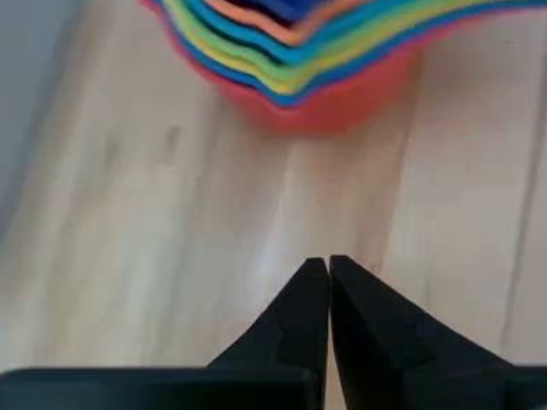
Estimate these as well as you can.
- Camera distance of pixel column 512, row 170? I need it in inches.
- Roughly 6.3 inches.
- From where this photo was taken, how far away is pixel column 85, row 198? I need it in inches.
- Approximately 7.6 inches.
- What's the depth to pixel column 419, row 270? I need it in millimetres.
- 162 millimetres, roughly.
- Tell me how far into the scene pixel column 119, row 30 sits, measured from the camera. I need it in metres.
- About 0.204 metres from the camera.
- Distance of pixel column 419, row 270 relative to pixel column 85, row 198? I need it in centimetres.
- roughly 13.7 centimetres
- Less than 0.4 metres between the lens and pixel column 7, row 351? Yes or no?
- yes
